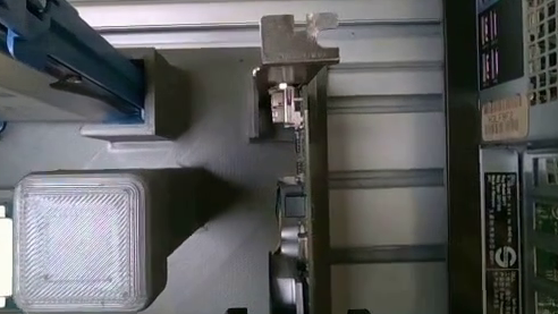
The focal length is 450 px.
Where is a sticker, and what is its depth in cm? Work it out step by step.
Pixel: (505, 117)
Edge pixels: (503, 98), (506, 139)
Size in the image = sqrt((506 - 503)^2 + (139 - 98)^2) = 41 px
True size: about 1.8 cm
Distance from the camera = focal length * true size / size in the image = 450 * 1.8 / 41 = 19.8 cm
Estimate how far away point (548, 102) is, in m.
0.163
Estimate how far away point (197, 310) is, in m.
0.225
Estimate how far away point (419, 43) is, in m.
0.237
